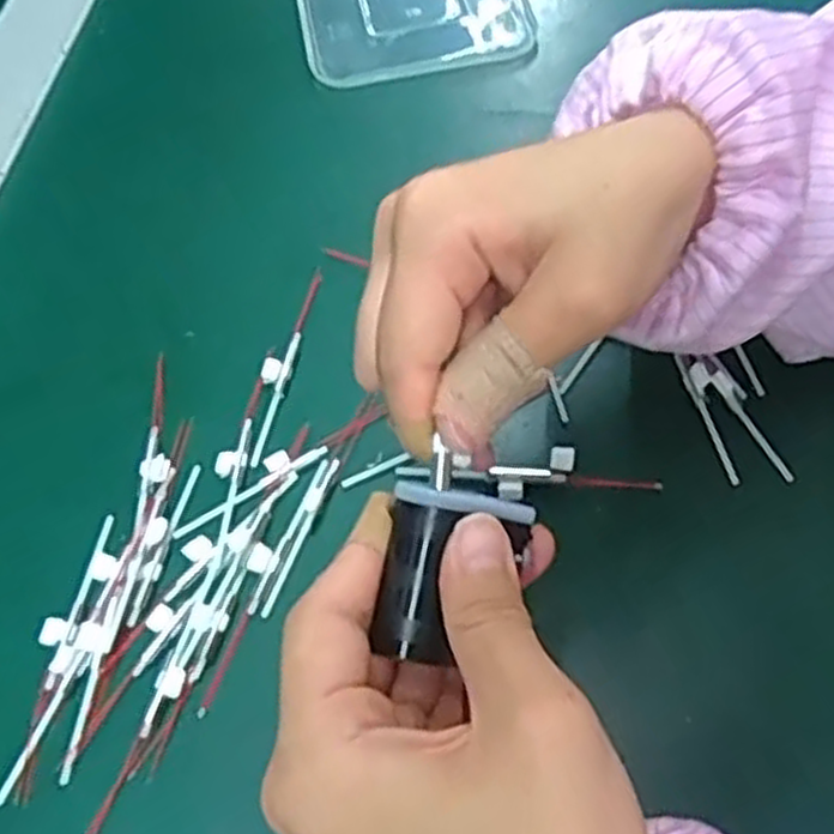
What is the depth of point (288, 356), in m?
0.362
